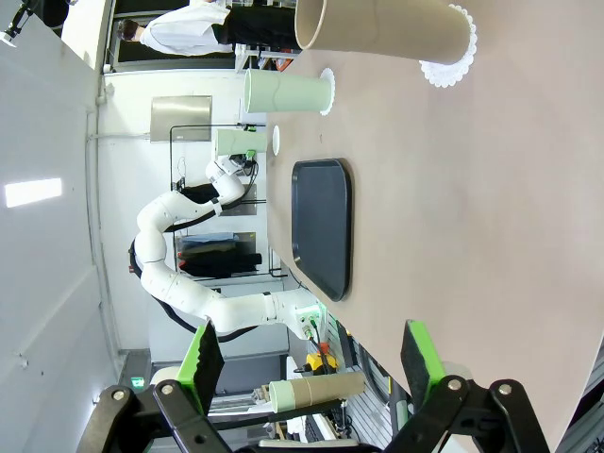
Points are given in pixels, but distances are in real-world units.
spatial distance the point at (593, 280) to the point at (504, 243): 97 mm
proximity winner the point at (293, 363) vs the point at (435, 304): the point at (435, 304)
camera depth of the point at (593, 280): 180 mm
